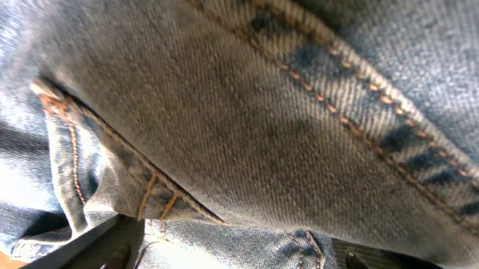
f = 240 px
Which side of the fingers is the jeans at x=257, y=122 on, and how far over in centimeters? Leave out the unit. Positive means right.
0.5
What is the depth value of the jeans in centimeters? Leave out the unit.
5.4
